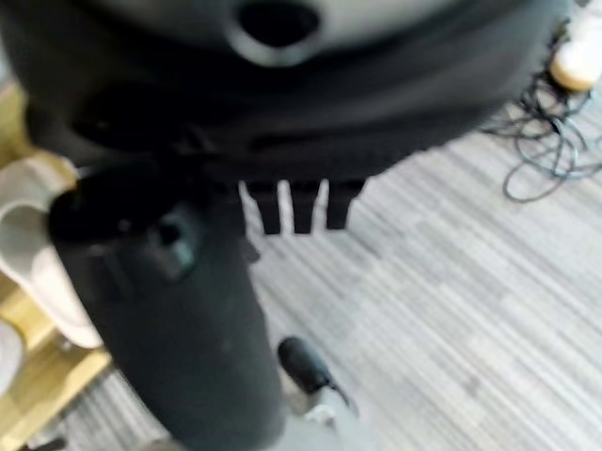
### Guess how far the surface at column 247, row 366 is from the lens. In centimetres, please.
about 8.1 cm

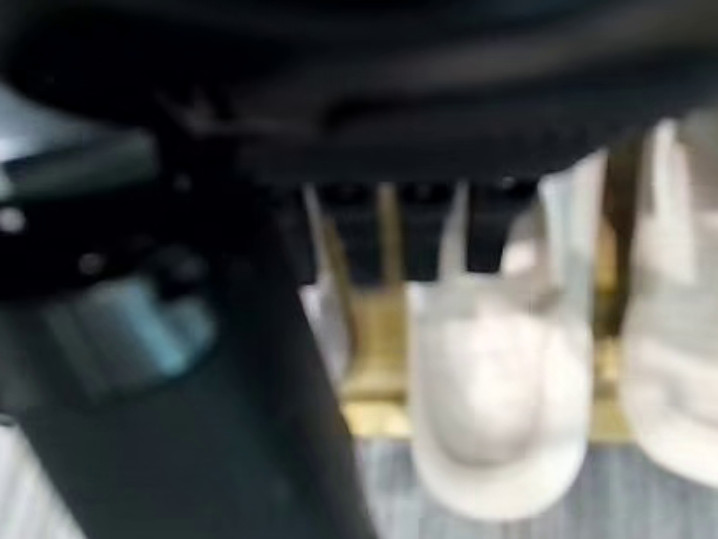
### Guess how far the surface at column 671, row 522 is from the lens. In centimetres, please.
about 40.6 cm

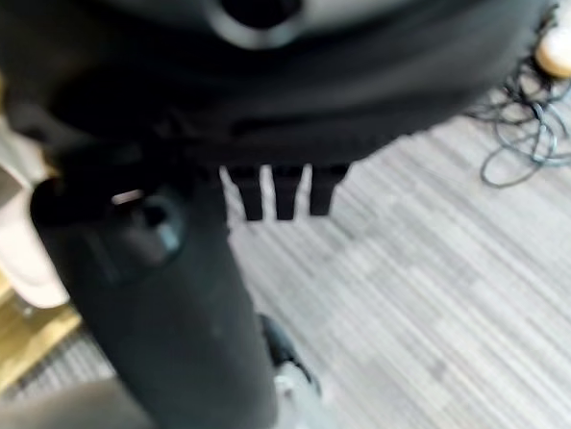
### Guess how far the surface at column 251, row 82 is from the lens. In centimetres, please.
about 5.0 cm

